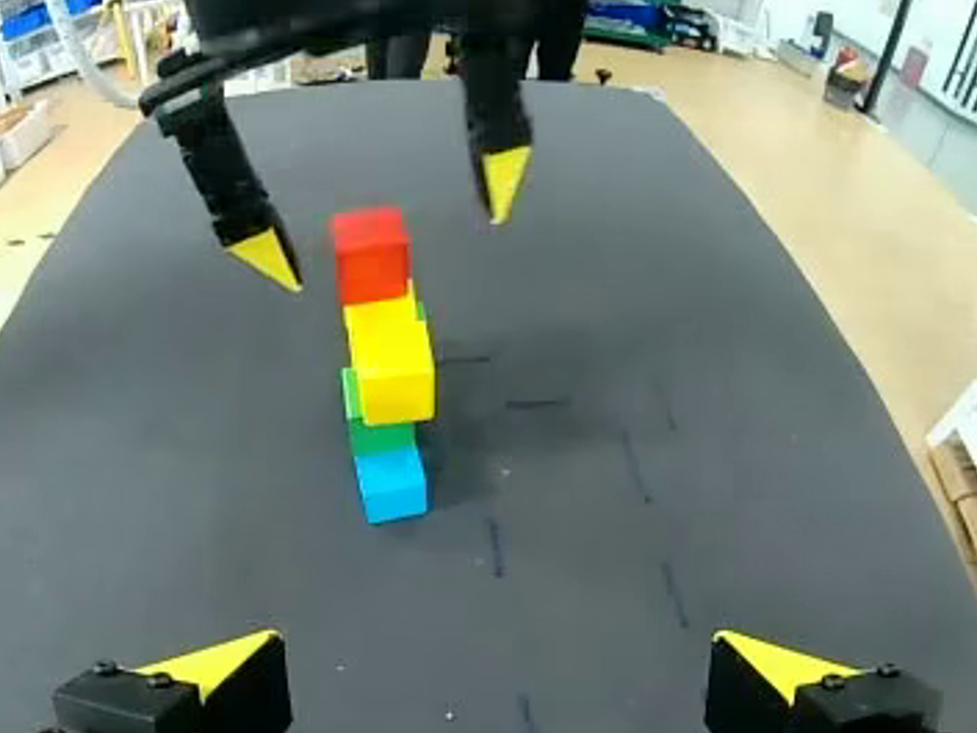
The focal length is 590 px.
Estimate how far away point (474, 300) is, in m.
0.39
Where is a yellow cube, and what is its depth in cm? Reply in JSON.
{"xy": [394, 352], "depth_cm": 23.0}
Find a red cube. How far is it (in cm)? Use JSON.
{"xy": [369, 236], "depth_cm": 22.9}
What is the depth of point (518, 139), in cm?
20.8
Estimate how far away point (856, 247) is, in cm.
183.6
